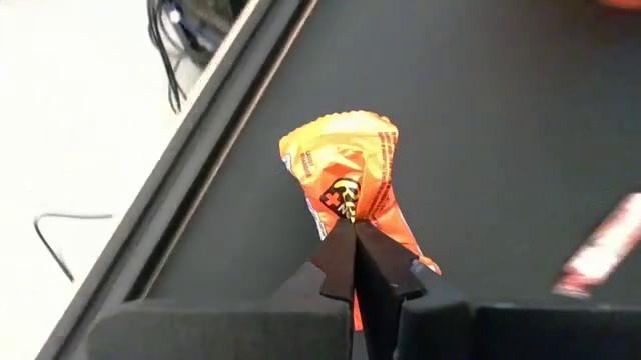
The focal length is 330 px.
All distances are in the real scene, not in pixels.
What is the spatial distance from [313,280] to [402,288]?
1.7 cm

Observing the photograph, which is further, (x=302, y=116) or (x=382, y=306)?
(x=302, y=116)

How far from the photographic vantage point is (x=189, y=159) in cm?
13.9

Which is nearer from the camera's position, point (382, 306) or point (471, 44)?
point (382, 306)

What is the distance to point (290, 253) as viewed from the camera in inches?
6.02

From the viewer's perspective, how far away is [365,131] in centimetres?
10.7

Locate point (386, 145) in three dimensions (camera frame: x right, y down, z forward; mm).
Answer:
(21, -12, 107)

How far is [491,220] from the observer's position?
0.17 meters

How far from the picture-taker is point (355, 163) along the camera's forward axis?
10.3cm

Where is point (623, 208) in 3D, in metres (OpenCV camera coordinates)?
(0.161, 0.014, 0.172)

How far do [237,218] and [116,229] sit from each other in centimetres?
4.9

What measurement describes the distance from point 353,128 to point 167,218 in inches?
3.34

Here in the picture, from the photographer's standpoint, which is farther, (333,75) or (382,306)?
(333,75)

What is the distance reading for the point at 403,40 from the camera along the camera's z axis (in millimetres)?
179

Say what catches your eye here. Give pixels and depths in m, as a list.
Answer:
- orange-red packet (346,190): 0.103 m

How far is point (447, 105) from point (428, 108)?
1.1 cm

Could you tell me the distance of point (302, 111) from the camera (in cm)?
16.5

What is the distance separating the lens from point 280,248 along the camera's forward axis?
153 mm
